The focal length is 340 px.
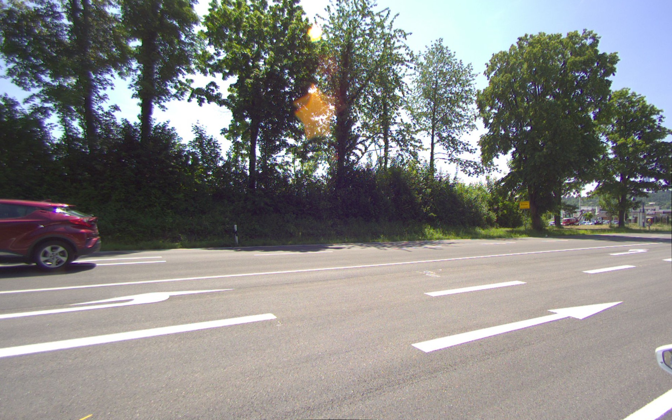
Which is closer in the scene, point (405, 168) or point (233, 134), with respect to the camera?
point (233, 134)

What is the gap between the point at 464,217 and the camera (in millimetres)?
30942

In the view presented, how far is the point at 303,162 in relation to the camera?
25713 mm

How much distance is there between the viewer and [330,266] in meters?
9.12

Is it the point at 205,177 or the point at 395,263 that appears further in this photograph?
the point at 205,177

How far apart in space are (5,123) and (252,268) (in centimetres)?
1440

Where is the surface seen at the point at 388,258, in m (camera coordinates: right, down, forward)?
(1.54, 1.38, 10.63)

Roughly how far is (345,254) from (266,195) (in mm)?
10829

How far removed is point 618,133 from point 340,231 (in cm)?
4702

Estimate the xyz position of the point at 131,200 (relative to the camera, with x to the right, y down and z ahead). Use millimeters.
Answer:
(-10118, -590, 16799)

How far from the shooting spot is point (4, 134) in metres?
14.8

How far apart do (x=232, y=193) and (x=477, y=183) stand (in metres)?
27.5

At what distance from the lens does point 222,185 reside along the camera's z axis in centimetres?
1993

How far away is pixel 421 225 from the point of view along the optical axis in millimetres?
26450

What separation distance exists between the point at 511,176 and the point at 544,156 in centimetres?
545

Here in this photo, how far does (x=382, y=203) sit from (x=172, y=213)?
47.4ft

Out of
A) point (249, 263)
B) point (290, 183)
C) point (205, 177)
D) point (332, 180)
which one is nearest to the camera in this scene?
point (249, 263)

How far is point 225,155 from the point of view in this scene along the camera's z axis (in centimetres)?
2163

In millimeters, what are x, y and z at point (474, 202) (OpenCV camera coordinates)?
(13103, -965, 33177)

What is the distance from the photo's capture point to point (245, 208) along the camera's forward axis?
19.7m

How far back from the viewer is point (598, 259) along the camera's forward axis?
37.6 feet

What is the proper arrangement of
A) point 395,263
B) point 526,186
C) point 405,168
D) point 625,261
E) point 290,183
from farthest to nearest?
point 526,186
point 405,168
point 290,183
point 625,261
point 395,263
